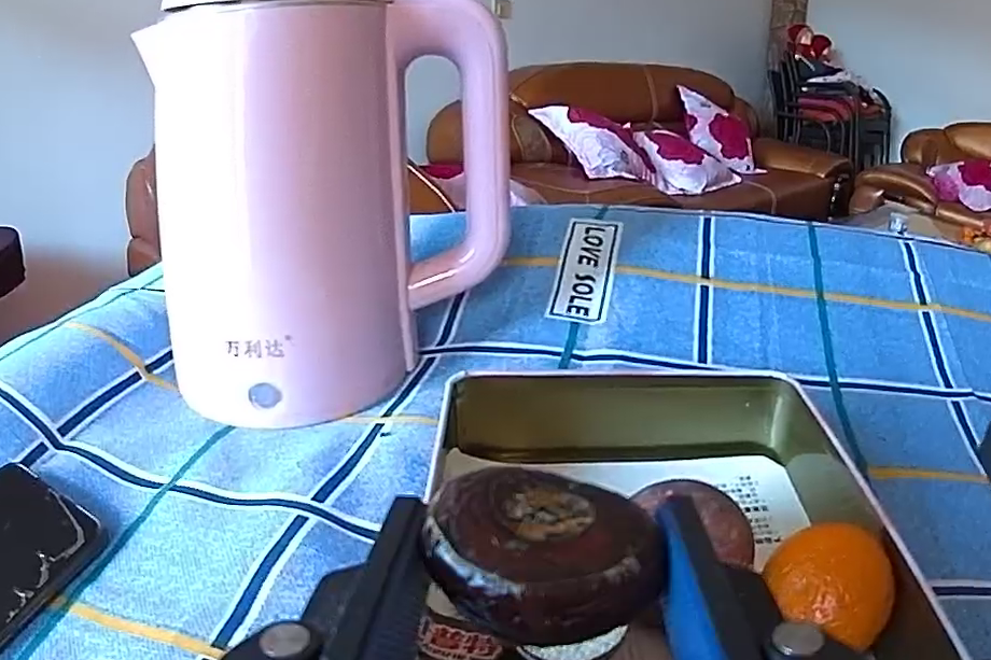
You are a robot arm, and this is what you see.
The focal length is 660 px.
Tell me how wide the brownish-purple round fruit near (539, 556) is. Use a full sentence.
The brownish-purple round fruit near (539, 556) is roughly 1.6 inches across.
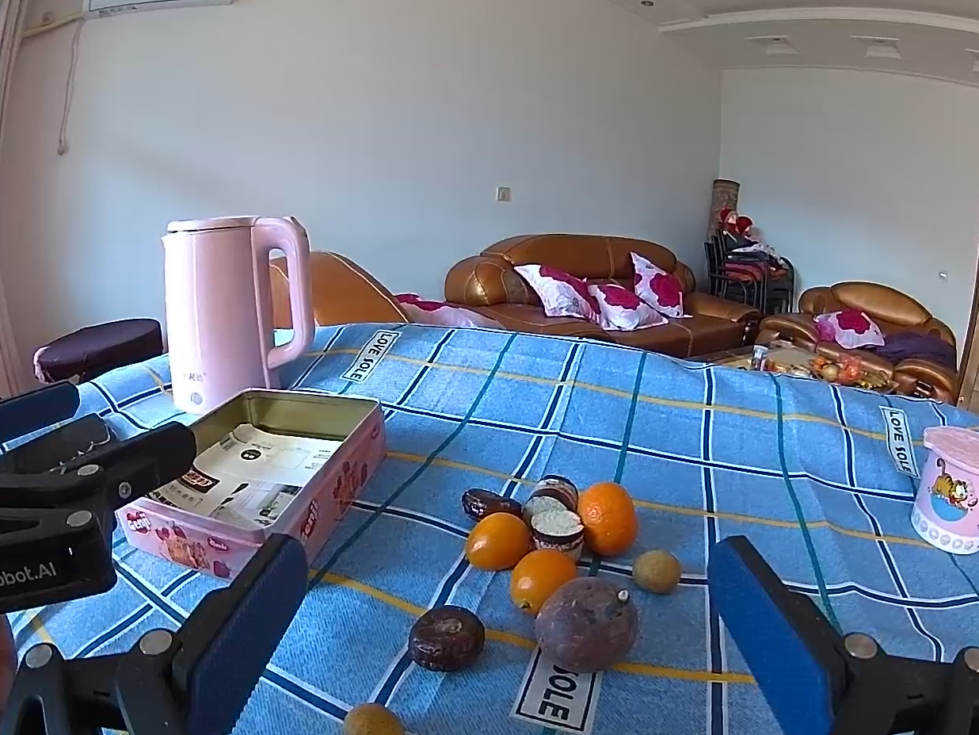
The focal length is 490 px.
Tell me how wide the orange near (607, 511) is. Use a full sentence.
The orange near (607, 511) is roughly 1.3 inches across.
